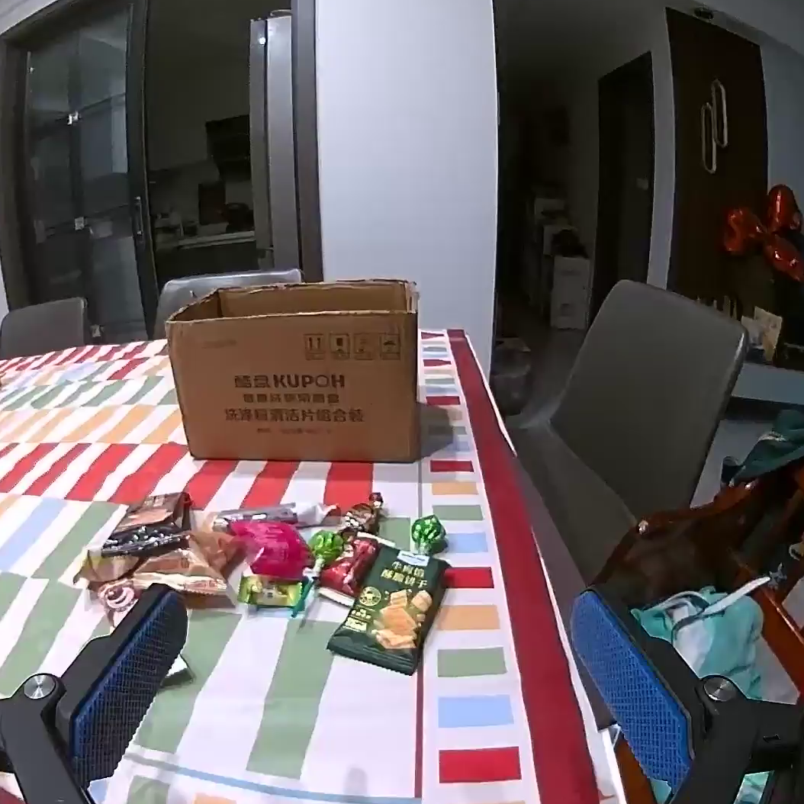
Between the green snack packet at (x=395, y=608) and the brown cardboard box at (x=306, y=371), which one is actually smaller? green snack packet
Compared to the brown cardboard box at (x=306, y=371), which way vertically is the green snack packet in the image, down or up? down
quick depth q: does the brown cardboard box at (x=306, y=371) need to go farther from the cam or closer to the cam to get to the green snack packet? closer
